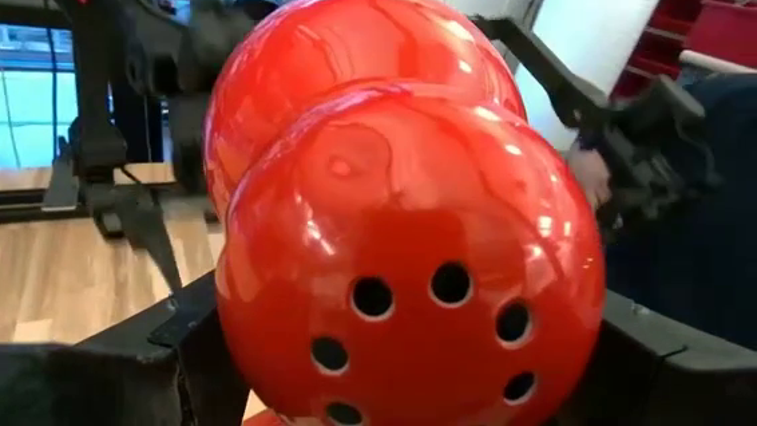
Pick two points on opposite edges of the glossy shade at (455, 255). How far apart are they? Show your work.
Actual size ≈ 5.8 cm
Edges: (222, 255), (601, 255)
Size in pixels = 601 − 222 = 379 px
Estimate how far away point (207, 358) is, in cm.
6.9
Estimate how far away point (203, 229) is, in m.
0.729
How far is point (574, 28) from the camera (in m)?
2.884
